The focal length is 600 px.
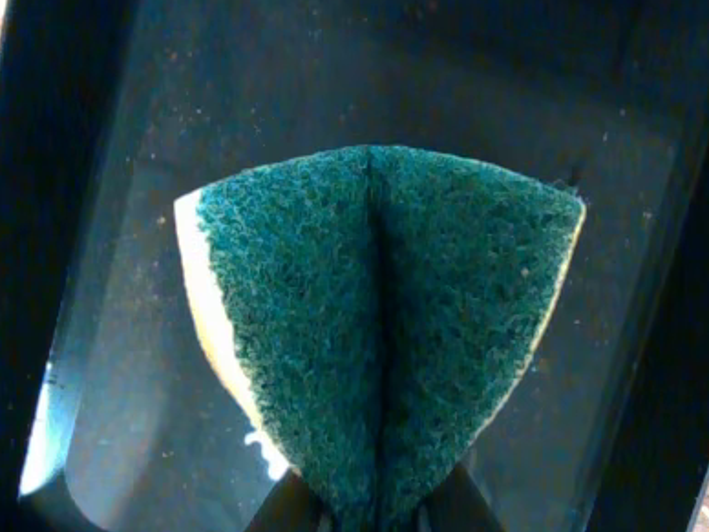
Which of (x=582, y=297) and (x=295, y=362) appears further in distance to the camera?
(x=582, y=297)

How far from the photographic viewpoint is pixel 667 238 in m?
0.169

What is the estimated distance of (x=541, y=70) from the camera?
0.549 ft

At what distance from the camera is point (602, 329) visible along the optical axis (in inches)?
6.85

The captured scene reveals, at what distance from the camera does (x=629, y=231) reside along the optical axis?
0.170 m

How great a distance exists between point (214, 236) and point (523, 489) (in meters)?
0.144

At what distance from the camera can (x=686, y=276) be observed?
0.532 feet

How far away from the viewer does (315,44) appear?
6.80 inches

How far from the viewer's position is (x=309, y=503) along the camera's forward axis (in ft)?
0.234

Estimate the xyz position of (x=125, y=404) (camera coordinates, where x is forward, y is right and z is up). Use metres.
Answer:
(0.191, -0.073, -0.044)

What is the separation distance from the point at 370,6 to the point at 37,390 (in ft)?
0.513

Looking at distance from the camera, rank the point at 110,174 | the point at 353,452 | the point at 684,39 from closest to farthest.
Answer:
the point at 353,452 → the point at 684,39 → the point at 110,174

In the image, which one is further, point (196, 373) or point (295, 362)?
point (196, 373)

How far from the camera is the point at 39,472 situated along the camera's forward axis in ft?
0.645

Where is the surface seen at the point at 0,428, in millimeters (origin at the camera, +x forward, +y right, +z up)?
(179, -104, -48)

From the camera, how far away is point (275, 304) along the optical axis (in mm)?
76

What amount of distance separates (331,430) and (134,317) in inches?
5.19

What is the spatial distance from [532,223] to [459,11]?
114 mm

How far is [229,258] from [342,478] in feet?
0.100

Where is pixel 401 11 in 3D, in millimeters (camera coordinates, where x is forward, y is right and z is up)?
(169, 14, 74)

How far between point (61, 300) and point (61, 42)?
7.7cm

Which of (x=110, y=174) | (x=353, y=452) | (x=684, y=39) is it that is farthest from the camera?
(x=110, y=174)

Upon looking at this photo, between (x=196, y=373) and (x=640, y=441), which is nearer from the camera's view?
(x=640, y=441)
